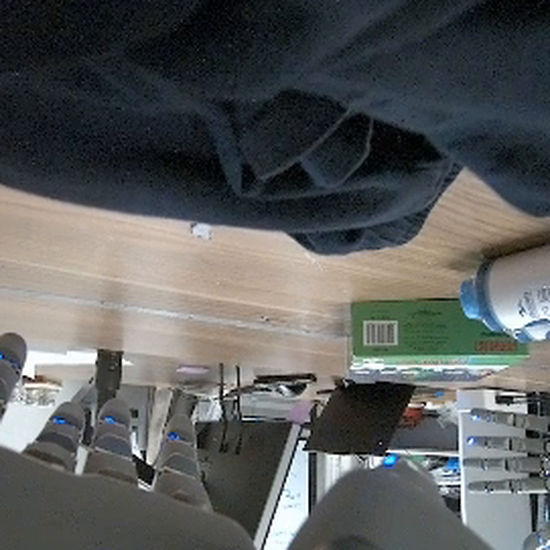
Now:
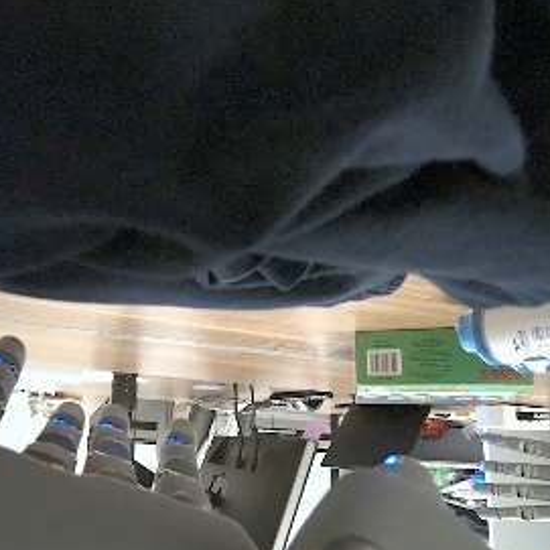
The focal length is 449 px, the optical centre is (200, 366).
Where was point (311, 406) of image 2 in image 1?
[294, 391]
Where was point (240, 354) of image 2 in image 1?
[231, 328]
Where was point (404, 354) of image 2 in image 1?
[401, 325]
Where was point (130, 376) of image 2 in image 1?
[115, 354]
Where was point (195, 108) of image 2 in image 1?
out of view
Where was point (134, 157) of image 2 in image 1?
out of view
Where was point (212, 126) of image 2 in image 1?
out of view
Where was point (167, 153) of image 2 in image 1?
out of view
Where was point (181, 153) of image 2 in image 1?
out of view
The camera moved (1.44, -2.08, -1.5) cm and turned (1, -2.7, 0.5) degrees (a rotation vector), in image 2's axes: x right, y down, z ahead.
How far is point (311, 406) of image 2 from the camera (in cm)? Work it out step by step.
In image 1: (294, 391)
Lens distortion: small
With the camera's turn undone = (294, 391) rotated by (-1, 2.7, -0.5) degrees = (317, 398)
Shift in y = 398 - 406 = -8 px, too small to triangulate
Depth by eye ≈ 131.6 cm
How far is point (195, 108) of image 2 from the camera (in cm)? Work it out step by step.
In image 1: out of view, so can't triangulate
Depth by eye ≈ 6.1 cm
